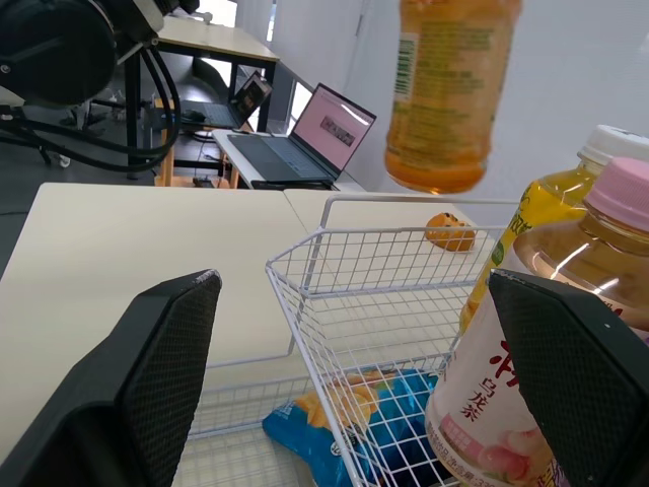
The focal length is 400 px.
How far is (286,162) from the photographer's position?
46.31 inches

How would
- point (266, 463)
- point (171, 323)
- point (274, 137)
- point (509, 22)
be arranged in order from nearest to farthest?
point (171, 323)
point (509, 22)
point (266, 463)
point (274, 137)

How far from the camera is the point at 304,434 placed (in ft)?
0.936

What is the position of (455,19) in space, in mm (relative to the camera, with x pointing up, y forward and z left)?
(102, 178, -59)

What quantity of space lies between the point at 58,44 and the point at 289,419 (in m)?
0.290

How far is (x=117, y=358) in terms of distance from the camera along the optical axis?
6.1 centimetres

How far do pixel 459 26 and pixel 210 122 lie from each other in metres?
1.510

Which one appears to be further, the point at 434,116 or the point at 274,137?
the point at 274,137

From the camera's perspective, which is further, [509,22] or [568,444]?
[509,22]

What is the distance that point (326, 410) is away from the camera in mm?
174

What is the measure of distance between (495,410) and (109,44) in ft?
0.890

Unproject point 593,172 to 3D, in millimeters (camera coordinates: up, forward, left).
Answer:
(38, 204, -140)

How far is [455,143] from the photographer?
20.6cm

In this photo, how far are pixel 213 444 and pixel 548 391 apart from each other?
31.2 cm

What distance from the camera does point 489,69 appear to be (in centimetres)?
19.0

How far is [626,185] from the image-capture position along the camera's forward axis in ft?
0.407

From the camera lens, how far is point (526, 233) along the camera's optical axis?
0.158 metres

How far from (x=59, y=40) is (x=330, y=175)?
38.59 inches

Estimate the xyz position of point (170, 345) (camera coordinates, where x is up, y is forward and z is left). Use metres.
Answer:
(-0.018, 0.070, 0.028)

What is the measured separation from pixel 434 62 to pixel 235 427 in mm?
316

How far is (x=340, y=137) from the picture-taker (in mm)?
1191

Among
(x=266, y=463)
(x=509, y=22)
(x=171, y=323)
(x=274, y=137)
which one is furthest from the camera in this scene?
(x=274, y=137)

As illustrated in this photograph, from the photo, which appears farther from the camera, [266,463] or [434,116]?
[266,463]
